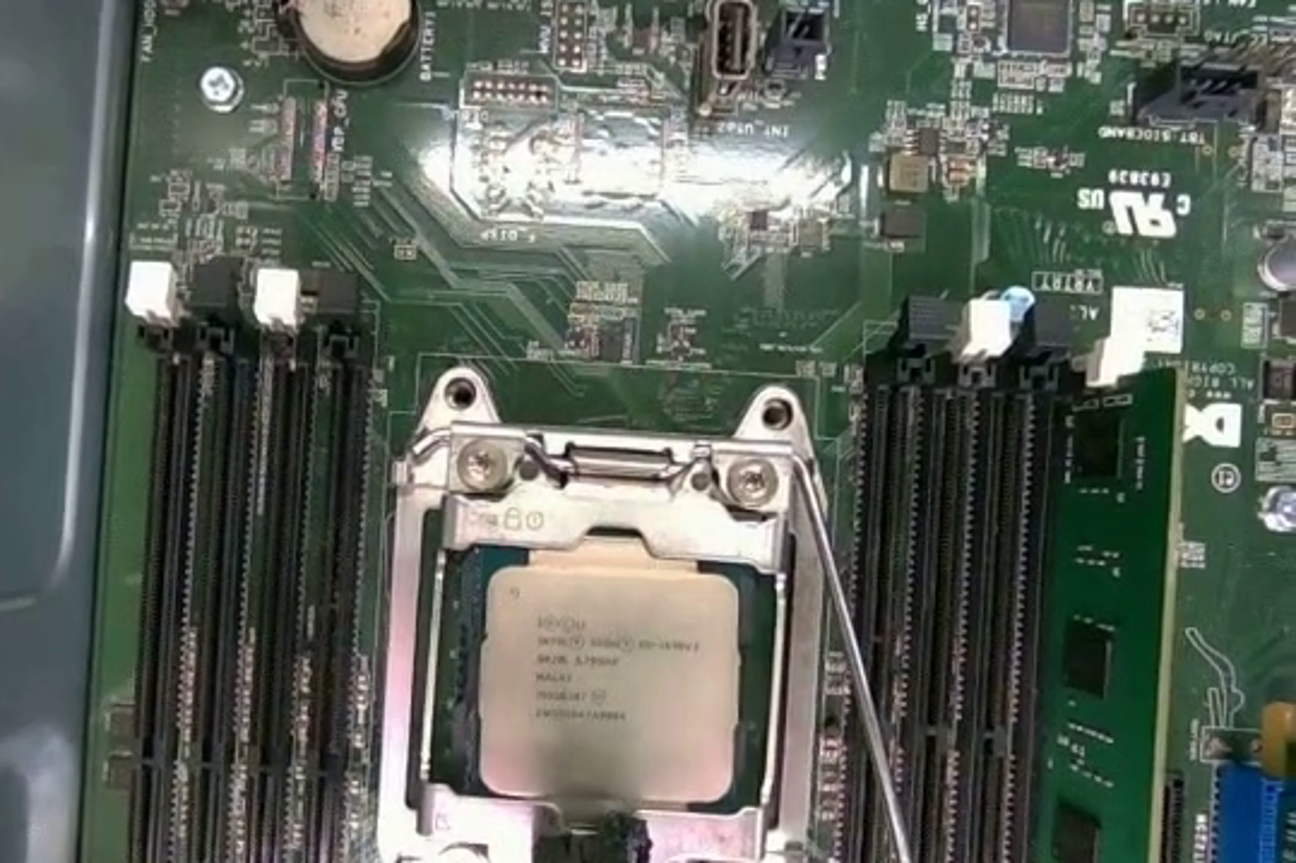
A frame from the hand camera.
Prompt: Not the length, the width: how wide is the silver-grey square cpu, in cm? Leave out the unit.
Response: 4.4

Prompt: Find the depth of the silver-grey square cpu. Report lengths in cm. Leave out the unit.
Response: 16.2

